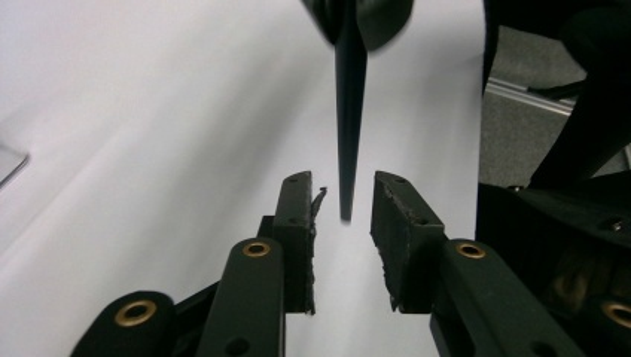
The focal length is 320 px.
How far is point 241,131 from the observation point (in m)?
0.23

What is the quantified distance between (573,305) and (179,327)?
0.32m

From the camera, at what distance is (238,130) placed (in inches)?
9.18

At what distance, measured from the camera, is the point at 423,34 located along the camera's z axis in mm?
317

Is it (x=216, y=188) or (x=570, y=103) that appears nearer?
(x=216, y=188)

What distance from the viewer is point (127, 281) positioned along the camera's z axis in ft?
0.56

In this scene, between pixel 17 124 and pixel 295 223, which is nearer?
pixel 295 223

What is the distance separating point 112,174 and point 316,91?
15.7 cm

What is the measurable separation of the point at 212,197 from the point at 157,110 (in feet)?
0.28

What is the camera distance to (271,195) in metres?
0.21

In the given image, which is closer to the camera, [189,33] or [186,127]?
[186,127]

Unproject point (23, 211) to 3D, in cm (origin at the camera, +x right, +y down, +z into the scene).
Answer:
(-17.1, 1.9, 18.7)

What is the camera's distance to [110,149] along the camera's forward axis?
21.5cm

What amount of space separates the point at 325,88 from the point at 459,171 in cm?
12.2

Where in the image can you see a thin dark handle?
[350,112]

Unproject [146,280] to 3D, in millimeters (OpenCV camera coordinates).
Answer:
(-91, 55, 173)

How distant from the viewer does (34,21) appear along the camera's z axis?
27.9 cm

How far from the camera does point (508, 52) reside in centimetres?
131.6
